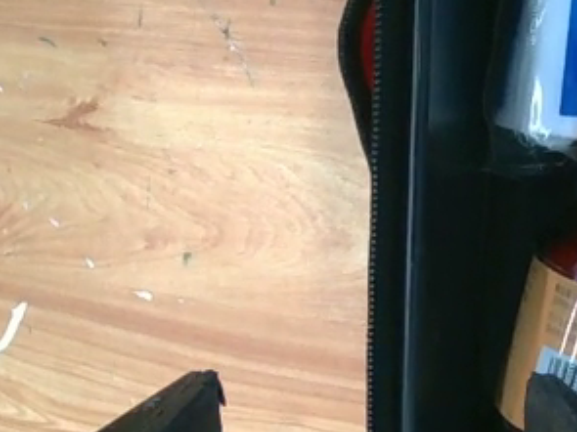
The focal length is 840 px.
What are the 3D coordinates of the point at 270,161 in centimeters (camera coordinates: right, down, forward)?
(-0.5, -1.9, 30.0)

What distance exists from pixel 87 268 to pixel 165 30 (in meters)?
0.100

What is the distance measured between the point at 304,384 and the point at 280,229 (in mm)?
59

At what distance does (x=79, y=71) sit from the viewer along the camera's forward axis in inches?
12.84

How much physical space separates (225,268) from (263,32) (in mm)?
86

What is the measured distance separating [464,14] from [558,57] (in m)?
0.029

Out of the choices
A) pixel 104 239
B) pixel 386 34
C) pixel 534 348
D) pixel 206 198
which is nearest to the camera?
pixel 386 34

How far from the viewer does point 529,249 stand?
24.6 centimetres

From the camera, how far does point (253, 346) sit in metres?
0.319

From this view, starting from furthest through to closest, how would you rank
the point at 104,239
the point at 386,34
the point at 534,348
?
the point at 104,239, the point at 534,348, the point at 386,34

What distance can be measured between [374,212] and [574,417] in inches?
3.57

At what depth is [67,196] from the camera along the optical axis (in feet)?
1.116

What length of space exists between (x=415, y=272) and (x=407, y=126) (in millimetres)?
35

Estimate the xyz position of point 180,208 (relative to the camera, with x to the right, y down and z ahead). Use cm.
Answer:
(-3.8, -0.2, 32.0)

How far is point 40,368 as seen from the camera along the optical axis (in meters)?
0.365

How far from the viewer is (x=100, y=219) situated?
33.6cm

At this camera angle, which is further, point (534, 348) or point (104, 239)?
point (104, 239)

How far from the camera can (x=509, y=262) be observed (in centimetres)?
24.8

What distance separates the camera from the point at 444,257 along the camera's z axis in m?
0.211

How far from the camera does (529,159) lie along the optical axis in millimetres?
232

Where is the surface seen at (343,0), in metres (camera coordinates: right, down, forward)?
(0.019, -0.069, 0.278)

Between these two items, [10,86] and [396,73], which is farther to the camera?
[10,86]
